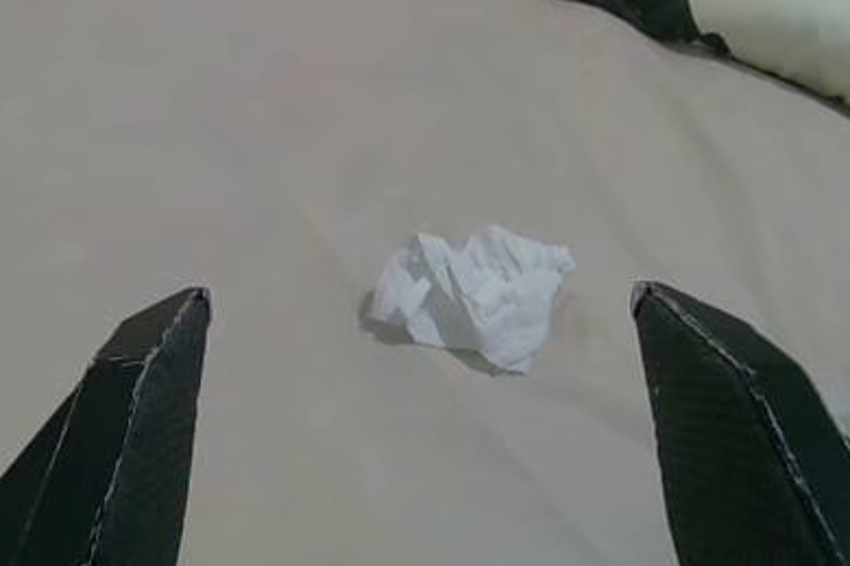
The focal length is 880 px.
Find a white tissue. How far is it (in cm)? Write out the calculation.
Location: (478, 297)
Opposite edges: (388, 262), (550, 314)
Span in pixels = sqrt((550 - 388)^2 + (314 - 262)^2) = 170 px
Physical span ≈ 5.7 cm
Depth = focal length * physical span / span in pixels = 880 * 5.7 / 170 = 29.5 cm
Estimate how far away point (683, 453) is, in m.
0.094
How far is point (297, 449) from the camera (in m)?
0.246
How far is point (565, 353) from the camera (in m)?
0.290
